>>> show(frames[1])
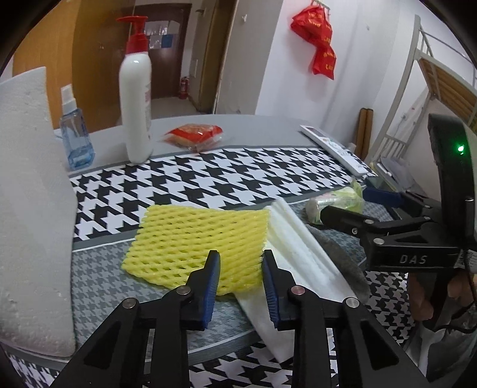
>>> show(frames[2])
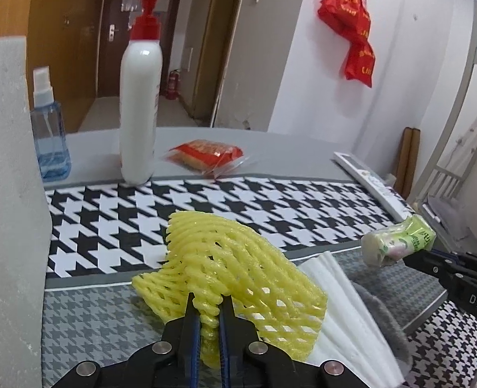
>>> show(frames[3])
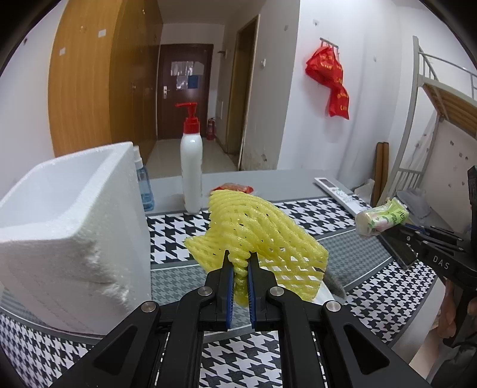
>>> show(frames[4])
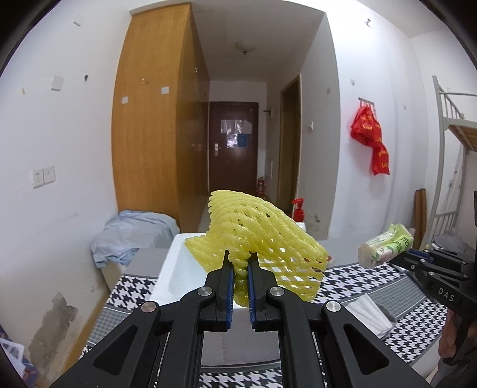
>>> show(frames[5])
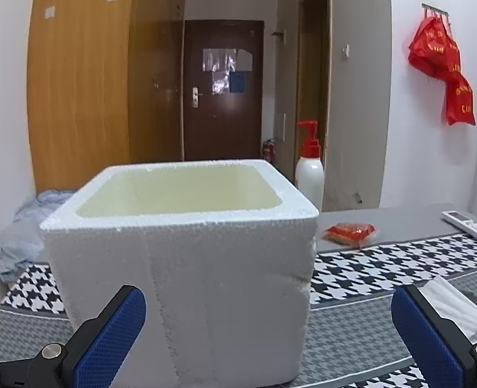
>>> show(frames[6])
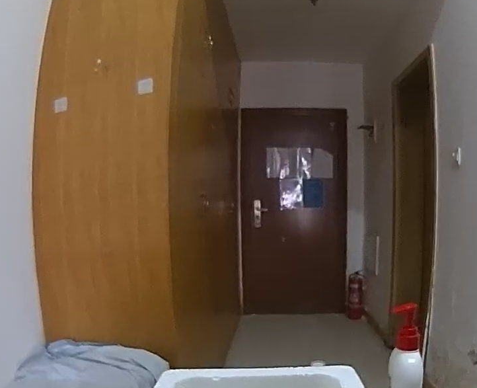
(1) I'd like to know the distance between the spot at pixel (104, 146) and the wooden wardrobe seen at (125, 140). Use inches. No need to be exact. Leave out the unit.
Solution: 3
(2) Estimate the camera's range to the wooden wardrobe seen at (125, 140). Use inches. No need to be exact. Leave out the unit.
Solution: 59
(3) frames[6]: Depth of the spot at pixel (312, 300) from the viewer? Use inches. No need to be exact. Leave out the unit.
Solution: 153
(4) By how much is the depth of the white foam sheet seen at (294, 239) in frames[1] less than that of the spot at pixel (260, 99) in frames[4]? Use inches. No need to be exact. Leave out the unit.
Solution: 129
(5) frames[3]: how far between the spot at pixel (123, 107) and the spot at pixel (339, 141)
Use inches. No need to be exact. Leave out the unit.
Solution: 78
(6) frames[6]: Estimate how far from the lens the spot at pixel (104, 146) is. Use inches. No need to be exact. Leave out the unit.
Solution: 59
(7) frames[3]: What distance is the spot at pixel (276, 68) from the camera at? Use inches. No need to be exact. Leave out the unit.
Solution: 46
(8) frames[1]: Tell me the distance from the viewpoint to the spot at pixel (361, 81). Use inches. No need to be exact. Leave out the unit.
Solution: 49
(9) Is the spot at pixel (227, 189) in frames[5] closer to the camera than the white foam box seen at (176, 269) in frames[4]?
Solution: nope
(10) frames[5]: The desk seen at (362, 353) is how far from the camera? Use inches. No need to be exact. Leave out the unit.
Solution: 10
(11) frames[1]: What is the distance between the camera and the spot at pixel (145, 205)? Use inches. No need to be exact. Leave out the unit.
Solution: 7
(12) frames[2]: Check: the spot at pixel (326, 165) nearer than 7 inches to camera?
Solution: nope
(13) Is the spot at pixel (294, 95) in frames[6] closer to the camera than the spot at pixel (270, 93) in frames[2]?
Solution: nope
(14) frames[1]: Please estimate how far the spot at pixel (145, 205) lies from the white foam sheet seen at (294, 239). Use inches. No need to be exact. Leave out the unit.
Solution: 6
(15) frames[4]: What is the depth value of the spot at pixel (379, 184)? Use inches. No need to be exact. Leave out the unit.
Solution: 54
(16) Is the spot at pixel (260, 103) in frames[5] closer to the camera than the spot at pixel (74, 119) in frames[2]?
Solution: nope
